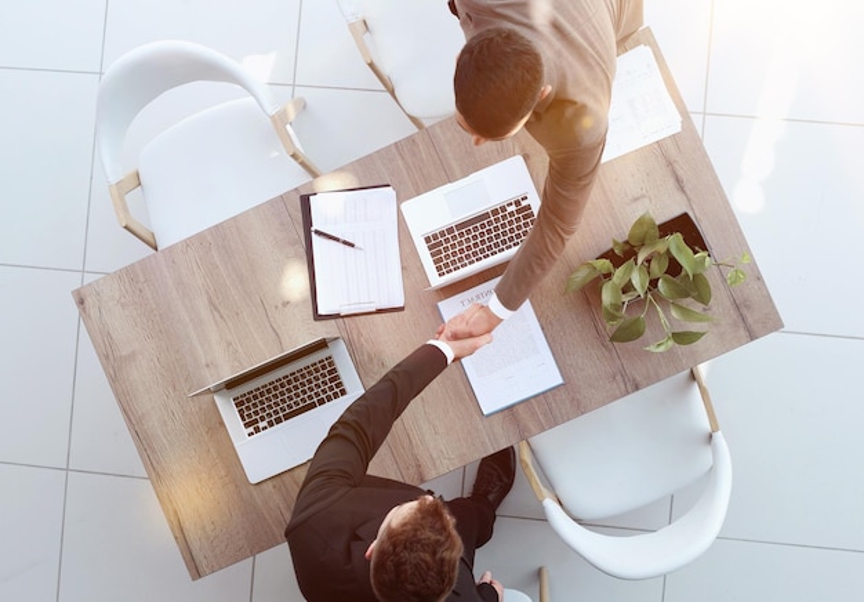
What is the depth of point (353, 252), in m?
1.863
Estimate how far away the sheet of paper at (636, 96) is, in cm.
178.5
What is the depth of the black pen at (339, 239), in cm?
186.4
